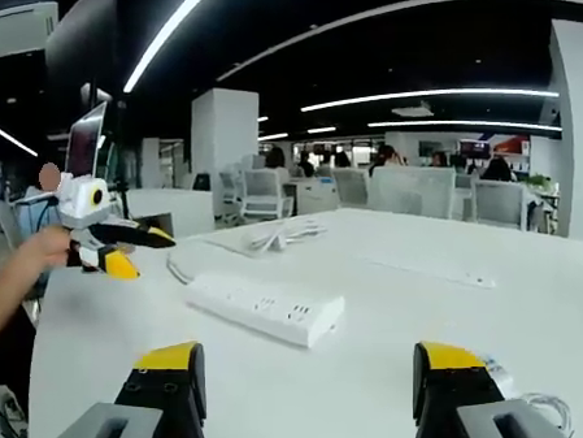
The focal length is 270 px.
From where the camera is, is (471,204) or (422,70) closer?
(471,204)

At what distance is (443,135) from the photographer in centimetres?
461.9

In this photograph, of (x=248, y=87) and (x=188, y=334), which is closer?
(x=188, y=334)

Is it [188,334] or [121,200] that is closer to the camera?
[188,334]

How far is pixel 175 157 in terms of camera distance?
5.371m

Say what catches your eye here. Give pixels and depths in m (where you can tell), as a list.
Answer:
- power strip (265, 307): 0.303 m
- charger (501, 382)

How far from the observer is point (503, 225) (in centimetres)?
154.6

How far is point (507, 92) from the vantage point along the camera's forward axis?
3221 mm

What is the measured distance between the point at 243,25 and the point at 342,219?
3.160 metres

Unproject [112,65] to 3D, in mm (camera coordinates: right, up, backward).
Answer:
(-2926, 2488, -3214)

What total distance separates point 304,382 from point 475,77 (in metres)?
4.856

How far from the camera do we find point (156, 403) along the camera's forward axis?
6.2 centimetres

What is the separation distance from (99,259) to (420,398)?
368mm

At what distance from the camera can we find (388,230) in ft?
2.520

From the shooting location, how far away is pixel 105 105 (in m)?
0.676

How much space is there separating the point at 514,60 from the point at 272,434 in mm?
4472

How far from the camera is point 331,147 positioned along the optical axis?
17.181 feet

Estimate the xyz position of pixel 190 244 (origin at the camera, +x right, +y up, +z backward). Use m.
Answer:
(-0.266, -0.066, -0.683)
